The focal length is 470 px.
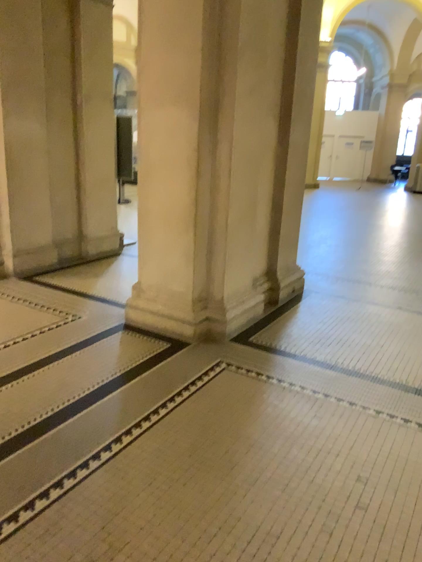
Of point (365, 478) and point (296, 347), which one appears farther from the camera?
point (296, 347)

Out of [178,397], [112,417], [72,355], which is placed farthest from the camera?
[72,355]

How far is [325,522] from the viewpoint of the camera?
195cm

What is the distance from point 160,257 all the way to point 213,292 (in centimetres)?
52

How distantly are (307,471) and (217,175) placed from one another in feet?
7.26

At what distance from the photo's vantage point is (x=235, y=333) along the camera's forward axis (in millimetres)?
3805

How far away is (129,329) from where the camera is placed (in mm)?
3809

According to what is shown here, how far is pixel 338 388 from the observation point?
3031mm

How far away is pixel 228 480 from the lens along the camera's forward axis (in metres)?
2.17

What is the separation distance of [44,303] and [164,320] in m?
1.27

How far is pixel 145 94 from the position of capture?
11.6ft

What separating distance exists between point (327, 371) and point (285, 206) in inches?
71.6

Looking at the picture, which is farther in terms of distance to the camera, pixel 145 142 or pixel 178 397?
pixel 145 142

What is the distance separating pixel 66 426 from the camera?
8.23ft

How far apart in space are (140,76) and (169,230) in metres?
1.17

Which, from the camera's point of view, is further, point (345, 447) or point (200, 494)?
point (345, 447)

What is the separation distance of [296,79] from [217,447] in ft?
11.3

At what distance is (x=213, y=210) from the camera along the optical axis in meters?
3.66

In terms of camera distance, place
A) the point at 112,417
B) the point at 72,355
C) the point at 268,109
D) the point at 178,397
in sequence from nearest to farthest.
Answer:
the point at 112,417 → the point at 178,397 → the point at 72,355 → the point at 268,109

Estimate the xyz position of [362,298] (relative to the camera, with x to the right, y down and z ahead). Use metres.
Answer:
(1.56, 0.24, 4.78)

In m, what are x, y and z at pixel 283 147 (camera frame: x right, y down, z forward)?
(0.68, -1.18, 4.33)

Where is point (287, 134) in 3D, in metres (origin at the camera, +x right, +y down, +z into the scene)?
(0.72, -1.31, 4.34)

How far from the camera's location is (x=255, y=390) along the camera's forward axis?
2957 millimetres
